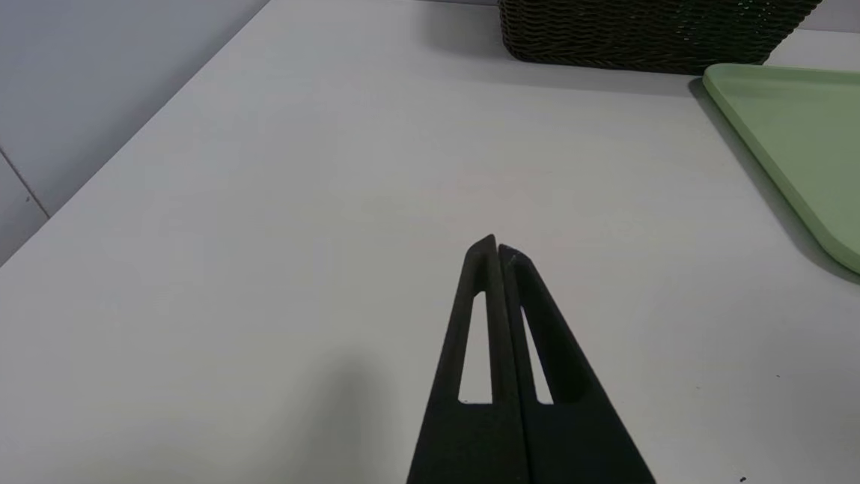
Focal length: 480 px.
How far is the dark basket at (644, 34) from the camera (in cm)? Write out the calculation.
Physical span ≈ 23.8 cm
Opposite edges: (503, 35), (787, 35)
Span in the image = 787 - 503 = 284 px
Depth = focal length * physical span / span in the image = 480 * 23.8 / 284 = 40.2 cm
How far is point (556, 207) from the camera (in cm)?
29.0
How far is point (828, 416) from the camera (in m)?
0.20
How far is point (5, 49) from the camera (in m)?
0.24
